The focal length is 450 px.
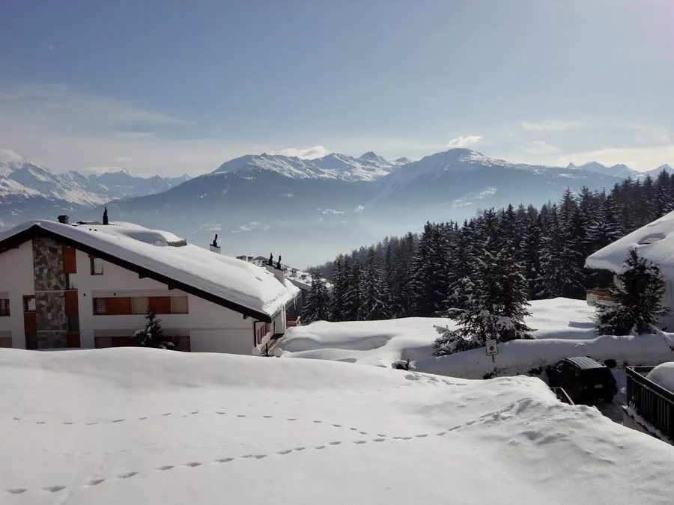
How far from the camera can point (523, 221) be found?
68000 millimetres

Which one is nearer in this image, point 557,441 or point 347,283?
point 557,441

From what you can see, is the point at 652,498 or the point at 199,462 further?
the point at 199,462

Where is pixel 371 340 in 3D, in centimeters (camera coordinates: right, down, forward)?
(187, 474, 2411)

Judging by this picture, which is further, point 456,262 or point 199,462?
point 456,262

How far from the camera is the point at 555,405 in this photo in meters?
7.14

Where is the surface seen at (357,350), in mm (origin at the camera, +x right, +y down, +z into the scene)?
(1051, 5006, 22922)

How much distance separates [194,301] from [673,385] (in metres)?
16.5

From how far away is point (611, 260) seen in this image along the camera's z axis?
97.3 ft

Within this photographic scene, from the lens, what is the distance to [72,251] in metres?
19.7

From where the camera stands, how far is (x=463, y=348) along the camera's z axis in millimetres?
20766

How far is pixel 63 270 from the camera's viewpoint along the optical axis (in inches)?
773

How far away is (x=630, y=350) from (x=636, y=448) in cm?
1697

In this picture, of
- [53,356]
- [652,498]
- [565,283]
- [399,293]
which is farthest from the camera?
[399,293]

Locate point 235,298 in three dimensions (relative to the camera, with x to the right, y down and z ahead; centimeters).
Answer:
(-423, 194, 1873)

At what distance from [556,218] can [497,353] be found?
56.2m

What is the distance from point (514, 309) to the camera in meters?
20.8

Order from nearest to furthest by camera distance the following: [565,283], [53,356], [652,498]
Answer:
[652,498]
[53,356]
[565,283]

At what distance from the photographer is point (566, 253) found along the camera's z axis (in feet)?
166

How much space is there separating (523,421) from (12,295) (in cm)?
2130

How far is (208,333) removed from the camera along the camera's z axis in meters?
19.4

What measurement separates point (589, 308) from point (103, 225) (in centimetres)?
3390

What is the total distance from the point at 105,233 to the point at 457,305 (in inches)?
1438
